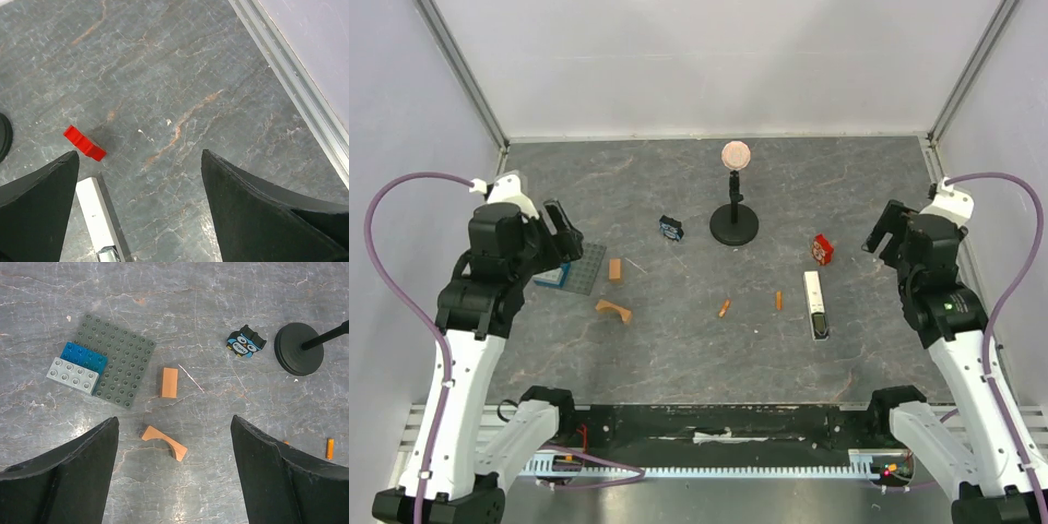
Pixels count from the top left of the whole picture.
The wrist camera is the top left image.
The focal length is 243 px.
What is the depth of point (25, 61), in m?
0.465
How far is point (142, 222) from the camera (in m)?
0.353
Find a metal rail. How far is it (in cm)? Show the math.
Position in the image: (297, 88)
Endpoints: (294, 104), (318, 90)
Apparent size = √((318 - 294)² + (104 - 90)²) = 28 px
Actual size ≈ 4.3 cm
Depth = focal length × actual size / apparent size = 243 × 4.3 / 28 = 37.3 cm
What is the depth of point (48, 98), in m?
0.435
